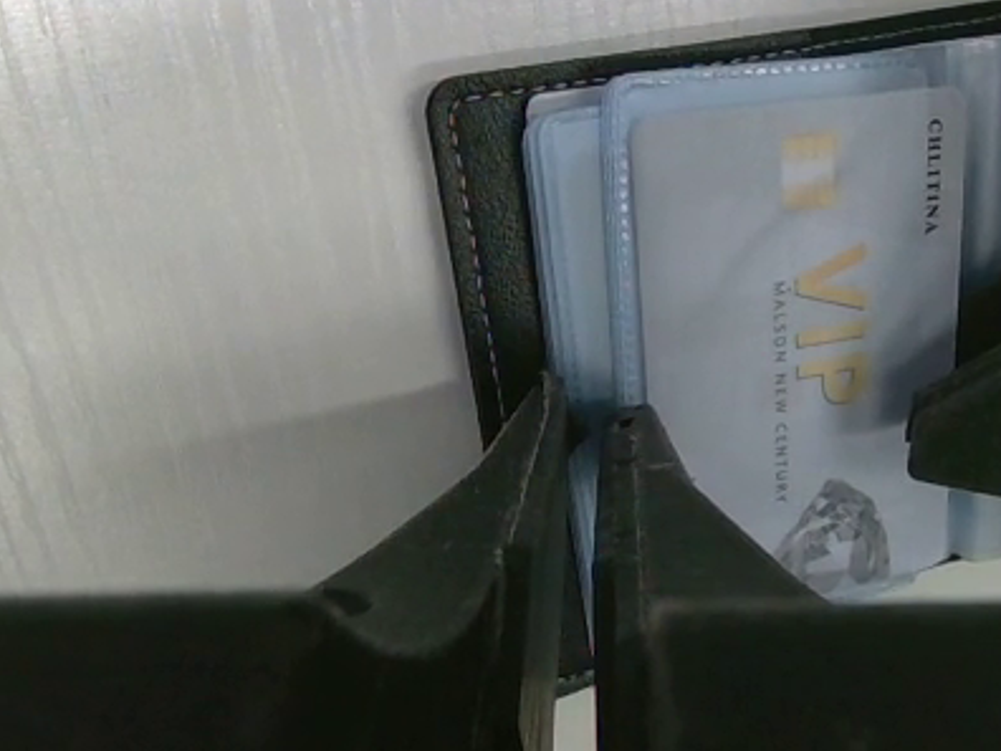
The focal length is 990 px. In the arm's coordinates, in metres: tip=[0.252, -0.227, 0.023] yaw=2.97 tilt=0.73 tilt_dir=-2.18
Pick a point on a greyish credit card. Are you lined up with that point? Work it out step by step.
Greyish credit card: at (794, 221)
Where the gripper would land if lowered vertically: (601, 425)
Offset right in the picture ≈ 0.030 m
Offset up in the picture ≈ 0.031 m
Picture right, in the arm's axes = (cos(yaw), sin(yaw)) = (cos(2.97), sin(2.97)) = (-0.985, 0.171)
Picture up, in the arm's axes = (-sin(yaw), cos(yaw)) = (-0.171, -0.985)
Move = offset right · picture right + offset up · picture up = 0.030 · (-0.985, 0.171) + 0.031 · (-0.171, -0.985) = (-0.035, -0.025) m
Goal = tip + move = (0.252, -0.227) + (-0.035, -0.025) = (0.217, -0.252) m
Distance to move = √((-0.035)² + (-0.025)²) = 0.043 m
Lined up (within 0.02 m)? 0.043 ≥ 0.02, so no
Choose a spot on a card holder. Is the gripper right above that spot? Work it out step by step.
Card holder: at (473, 112)
Where the gripper would land if lowered vertically: (601, 425)
Offset right in the picture ≈ -0.017 m
Offset up in the picture ≈ 0.047 m
Picture right, in the arm's axes = (cos(yaw), sin(yaw)) = (cos(2.97), sin(2.97)) = (-0.985, 0.171)
Picture up, in the arm's axes = (-sin(yaw), cos(yaw)) = (-0.171, -0.985)
Move = offset right · picture right + offset up · picture up = -0.017 · (-0.985, 0.171) + 0.047 · (-0.171, -0.985) = (0.009, -0.049) m
Goal = tip + move = (0.252, -0.227) + (0.009, -0.049) = (0.261, -0.276) m
Distance to move = √(0.009² + (-0.049)²) = 0.050 m
Lined up (within 0.02 m)? 0.050 ≥ 0.02, so no
